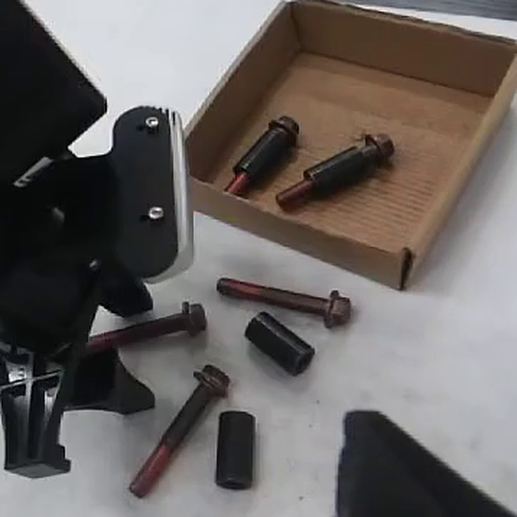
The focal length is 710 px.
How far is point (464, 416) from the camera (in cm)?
33.5
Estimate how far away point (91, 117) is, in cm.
23.9
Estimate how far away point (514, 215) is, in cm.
38.7
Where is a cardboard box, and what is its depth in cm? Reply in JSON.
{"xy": [387, 110], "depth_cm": 44.3}
